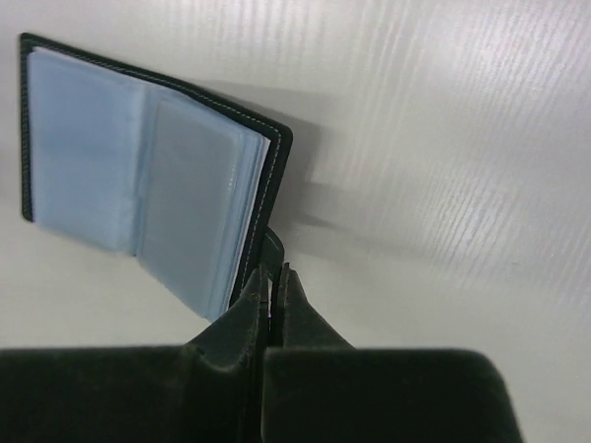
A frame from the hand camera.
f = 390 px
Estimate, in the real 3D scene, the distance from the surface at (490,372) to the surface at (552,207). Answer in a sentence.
The distance is about 0.163 metres.

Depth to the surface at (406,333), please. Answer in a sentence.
That's 0.204 metres.

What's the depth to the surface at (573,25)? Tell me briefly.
Maybe 0.142 metres.

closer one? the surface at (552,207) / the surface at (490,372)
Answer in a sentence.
The surface at (490,372) is in front.

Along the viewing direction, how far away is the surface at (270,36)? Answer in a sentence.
I'd estimate 0.166 metres.

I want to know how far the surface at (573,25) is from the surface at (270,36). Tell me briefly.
roughly 0.115 metres

